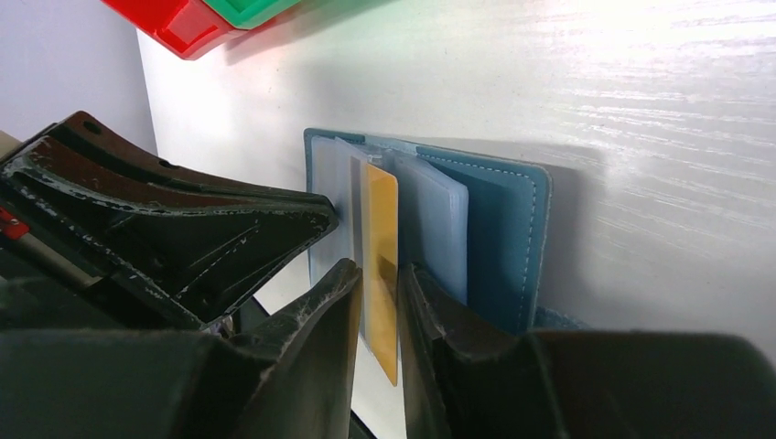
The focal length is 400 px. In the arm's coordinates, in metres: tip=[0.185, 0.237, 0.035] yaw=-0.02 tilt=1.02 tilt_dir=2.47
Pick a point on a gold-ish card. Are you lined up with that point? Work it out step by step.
Gold-ish card: at (378, 182)
Spot straight below the gripper: (389, 262)
Offset right in the picture ≈ -0.008 m
Offset up in the picture ≈ 0.030 m
Picture right, in the arm's axes = (cos(yaw), sin(yaw)) = (cos(-0.02), sin(-0.02)) = (1.000, -0.020)
Picture up, in the arm's axes = (-sin(yaw), cos(yaw)) = (0.020, 1.000)
Move = offset right × picture right + offset up × picture up = -0.008 × (1.000, -0.020) + 0.030 × (0.020, 1.000) = (-0.007, 0.030) m
Target = tip + move = (0.185, 0.237) + (-0.007, 0.030) = (0.178, 0.267) m
Length of the move = √((-0.007)² + 0.030²) = 0.031 m
Lined up (within 0.02 m)? 0.031 ≥ 0.02, so no
